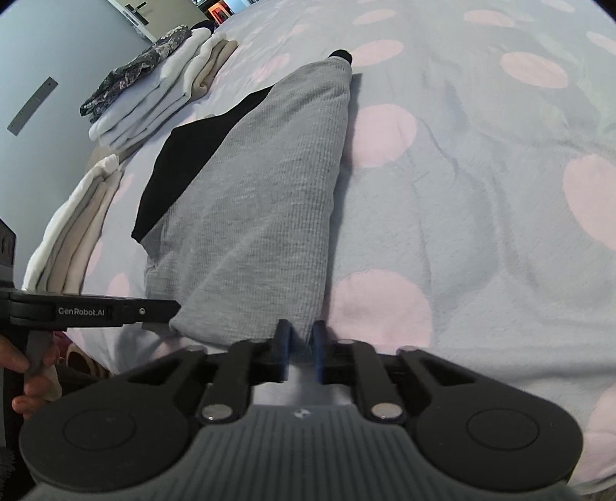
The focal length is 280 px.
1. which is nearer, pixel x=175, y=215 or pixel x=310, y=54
Pixel x=175, y=215.
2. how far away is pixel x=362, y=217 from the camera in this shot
18.6 cm.
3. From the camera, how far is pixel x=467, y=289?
13.6 cm.
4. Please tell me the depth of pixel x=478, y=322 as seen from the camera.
12.5 cm.
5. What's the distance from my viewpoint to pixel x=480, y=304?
12.8 cm.
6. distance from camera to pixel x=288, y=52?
38.2 cm.
